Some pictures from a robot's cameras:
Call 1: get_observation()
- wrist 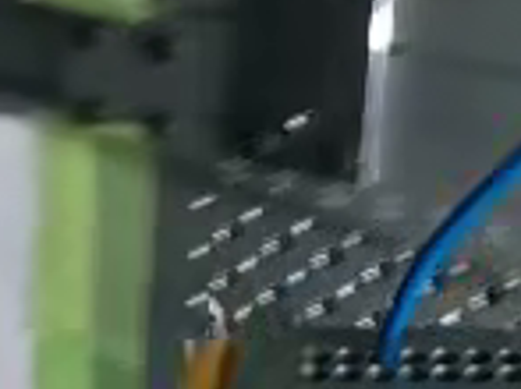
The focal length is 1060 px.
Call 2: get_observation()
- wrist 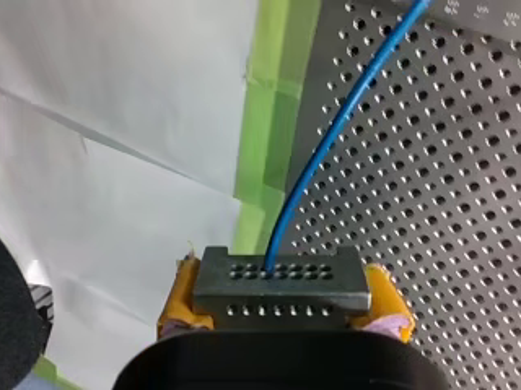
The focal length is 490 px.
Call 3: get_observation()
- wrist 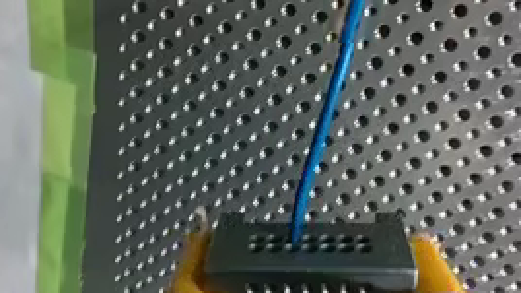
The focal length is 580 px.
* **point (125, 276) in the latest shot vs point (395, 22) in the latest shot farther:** point (125, 276) in the latest shot
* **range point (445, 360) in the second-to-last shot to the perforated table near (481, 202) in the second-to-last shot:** 17.3 cm
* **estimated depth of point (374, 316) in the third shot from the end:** 38.1 cm
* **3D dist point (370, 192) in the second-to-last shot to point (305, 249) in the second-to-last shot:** 9.3 cm
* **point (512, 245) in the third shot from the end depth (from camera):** 35.5 cm
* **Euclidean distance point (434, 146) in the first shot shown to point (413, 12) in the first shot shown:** 4.5 cm
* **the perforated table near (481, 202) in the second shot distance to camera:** 39.0 cm
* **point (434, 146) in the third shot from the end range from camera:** 35.8 cm
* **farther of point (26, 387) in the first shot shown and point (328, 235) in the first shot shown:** point (26, 387) in the first shot shown
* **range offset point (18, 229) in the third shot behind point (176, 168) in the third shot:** 7.8 cm
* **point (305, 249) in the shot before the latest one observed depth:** 47.7 cm
